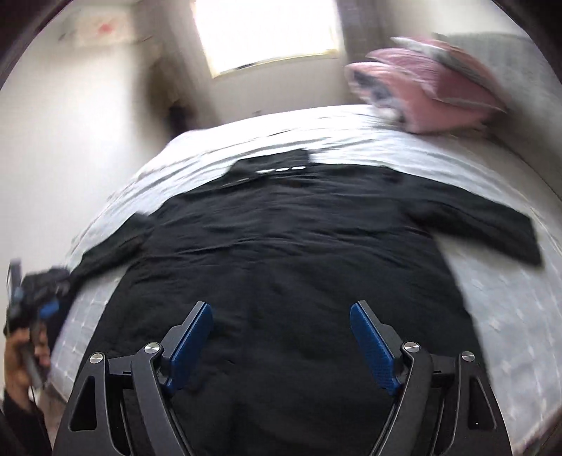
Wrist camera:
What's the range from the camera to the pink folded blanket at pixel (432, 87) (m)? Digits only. 0.481
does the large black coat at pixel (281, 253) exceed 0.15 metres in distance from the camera yep
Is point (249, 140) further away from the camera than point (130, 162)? nope
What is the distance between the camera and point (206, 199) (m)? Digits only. 0.519
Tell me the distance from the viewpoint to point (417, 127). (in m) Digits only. 0.641
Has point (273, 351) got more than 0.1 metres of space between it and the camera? yep
